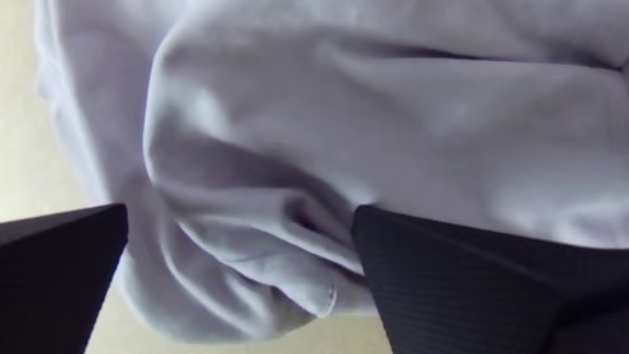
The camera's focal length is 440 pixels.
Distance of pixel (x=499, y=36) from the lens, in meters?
Roughly 0.110 meters.
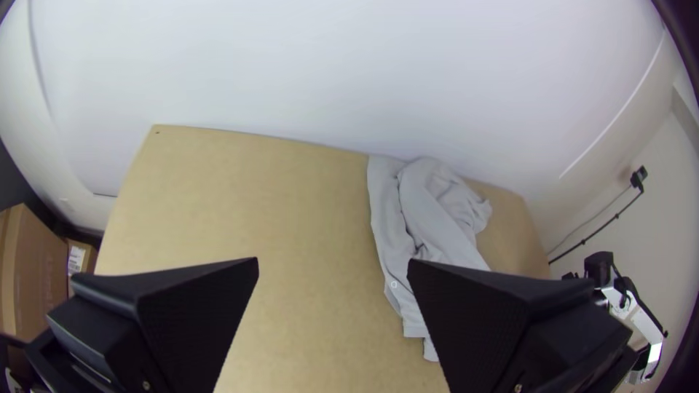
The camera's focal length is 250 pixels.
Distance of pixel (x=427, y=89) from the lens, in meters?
Roughly 0.454 meters.
